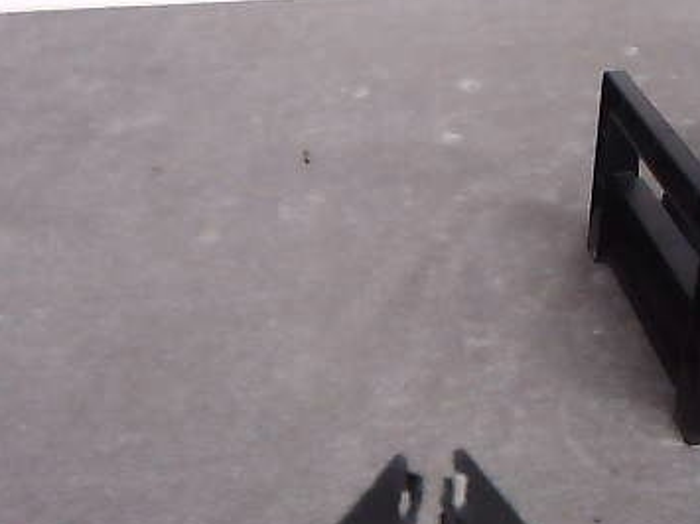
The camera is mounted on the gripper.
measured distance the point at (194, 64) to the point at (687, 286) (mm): 409
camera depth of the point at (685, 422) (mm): 276
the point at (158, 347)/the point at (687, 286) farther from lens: point at (158, 347)
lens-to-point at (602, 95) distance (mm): 343
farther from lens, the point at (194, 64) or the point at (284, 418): point at (194, 64)
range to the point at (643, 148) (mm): 301
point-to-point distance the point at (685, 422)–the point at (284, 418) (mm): 131
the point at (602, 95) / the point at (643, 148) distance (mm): 50
